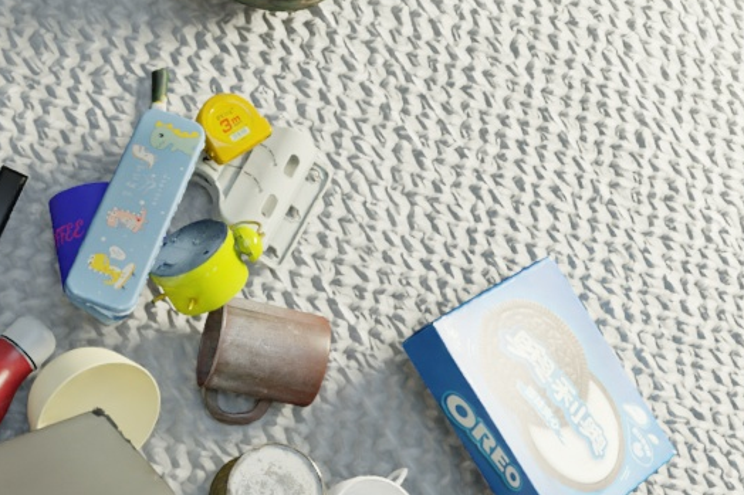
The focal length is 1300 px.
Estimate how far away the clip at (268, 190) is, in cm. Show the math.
Opposite edges: (197, 164), (289, 254)
Physical span ≈ 12.3 cm
Span in the image = √((289 − 197)² + (254 − 164)²) = 129 px
Distance from the camera = focal length × physical span ÷ span in the image = 1300 × 12.3 ÷ 129 = 124.0 cm
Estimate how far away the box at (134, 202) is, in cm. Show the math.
Opposite edges: (180, 115), (91, 315)
Physical span ≈ 19.1 cm
Span in the image = √((180 − 91)² + (315 − 115)²) = 219 px
Distance from the camera = focal length × physical span ÷ span in the image = 1300 × 19.1 ÷ 219 = 113.4 cm
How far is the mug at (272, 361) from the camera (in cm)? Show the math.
Opposite edges: (196, 361), (328, 361)
Physical span ≈ 12.2 cm
Span in the image = 328 − 196 = 132 px
Distance from the camera = focal length × physical span ÷ span in the image = 1300 × 12.2 ÷ 132 = 120.2 cm
